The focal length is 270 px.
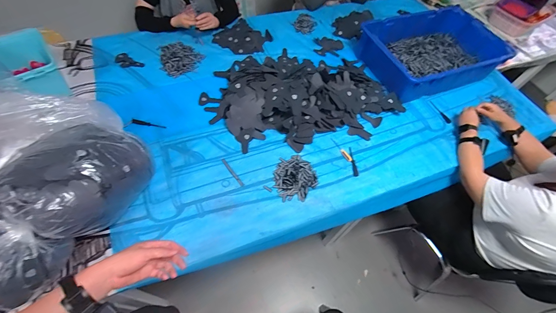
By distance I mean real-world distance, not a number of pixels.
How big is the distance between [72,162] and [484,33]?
193.6cm

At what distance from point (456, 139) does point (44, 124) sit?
1460 millimetres

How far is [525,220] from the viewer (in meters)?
0.846

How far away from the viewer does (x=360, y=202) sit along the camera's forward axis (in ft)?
3.139

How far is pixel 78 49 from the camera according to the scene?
4.838ft

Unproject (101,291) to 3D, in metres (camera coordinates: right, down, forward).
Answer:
(-0.332, 0.254, 0.512)

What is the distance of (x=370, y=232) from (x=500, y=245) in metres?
0.713

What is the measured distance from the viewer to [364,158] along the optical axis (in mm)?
1060

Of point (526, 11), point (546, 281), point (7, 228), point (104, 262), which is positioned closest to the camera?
point (104, 262)

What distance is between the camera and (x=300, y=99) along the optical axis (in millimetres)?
1064

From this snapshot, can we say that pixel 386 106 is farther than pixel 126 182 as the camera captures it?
Yes

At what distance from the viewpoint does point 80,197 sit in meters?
0.694

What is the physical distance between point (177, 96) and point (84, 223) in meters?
0.720

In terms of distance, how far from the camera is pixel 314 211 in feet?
3.014

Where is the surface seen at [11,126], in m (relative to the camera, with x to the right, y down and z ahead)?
(-0.743, -0.084, 0.756)

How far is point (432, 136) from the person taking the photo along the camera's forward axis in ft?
3.748

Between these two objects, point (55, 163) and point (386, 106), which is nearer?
point (55, 163)

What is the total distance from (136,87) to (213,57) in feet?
1.259

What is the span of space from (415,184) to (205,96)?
37.20 inches

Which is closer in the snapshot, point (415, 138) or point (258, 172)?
point (258, 172)

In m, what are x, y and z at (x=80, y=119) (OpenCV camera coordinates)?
(-0.603, -0.112, 0.830)

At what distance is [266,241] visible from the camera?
876mm

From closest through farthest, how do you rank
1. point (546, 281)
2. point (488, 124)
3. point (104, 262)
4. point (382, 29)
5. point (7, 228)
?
point (104, 262) → point (7, 228) → point (546, 281) → point (488, 124) → point (382, 29)
